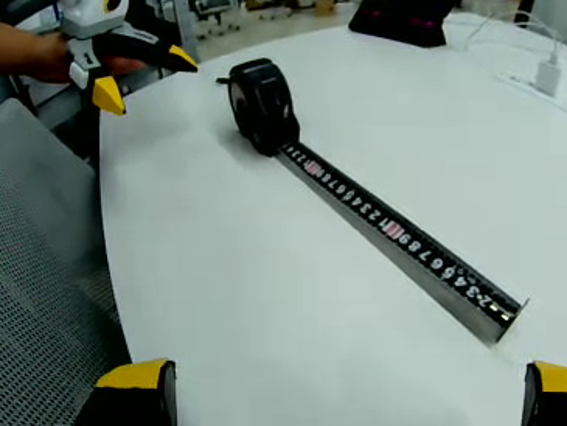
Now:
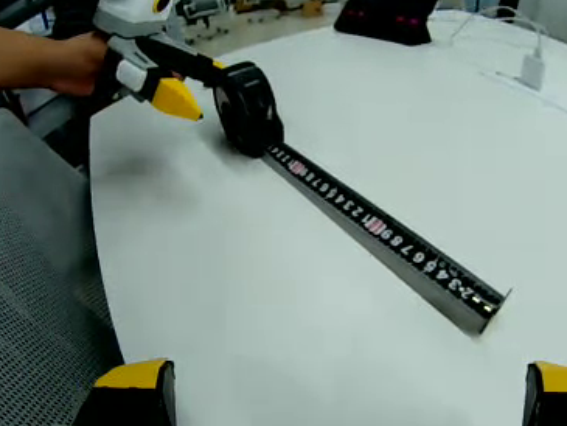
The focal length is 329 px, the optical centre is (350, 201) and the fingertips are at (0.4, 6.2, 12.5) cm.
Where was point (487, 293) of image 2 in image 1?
[505, 301]
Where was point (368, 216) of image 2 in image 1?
[386, 220]
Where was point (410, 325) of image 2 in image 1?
[427, 331]
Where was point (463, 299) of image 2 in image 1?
[481, 307]
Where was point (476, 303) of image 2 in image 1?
[493, 312]
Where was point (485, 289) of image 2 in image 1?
[502, 298]
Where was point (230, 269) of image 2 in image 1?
[244, 269]
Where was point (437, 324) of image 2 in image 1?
[452, 330]
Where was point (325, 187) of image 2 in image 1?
[342, 189]
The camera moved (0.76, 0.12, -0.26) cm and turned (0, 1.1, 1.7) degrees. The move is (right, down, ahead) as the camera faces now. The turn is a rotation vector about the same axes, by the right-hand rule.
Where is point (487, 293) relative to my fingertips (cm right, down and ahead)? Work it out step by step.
Same point in image 1: (505, 301)
Lens distortion: too large to triangulate
Depth ≈ 17.7 cm
Right of the camera ≈ 8.1 cm
Down from the camera ≈ 5.4 cm
From the fingertips = (right, down, depth) - fingertips = (8.1, 5.4, 17.7) - (0.4, 6.2, 12.5) = (7.7, -0.8, 5.2) cm
Between the fingers? no
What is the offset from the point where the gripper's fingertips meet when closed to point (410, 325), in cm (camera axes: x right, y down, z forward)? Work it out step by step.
Same point in image 1: (427, 331)
Lens distortion: too large to triangulate
Depth ≈ 17.9 cm
Right of the camera ≈ 3.5 cm
Down from the camera ≈ 7.2 cm
From the fingertips = (right, down, depth) - fingertips = (3.5, 7.2, 17.9) - (0.4, 6.2, 12.5) = (3.1, 1.0, 5.4) cm
Between the fingers? no
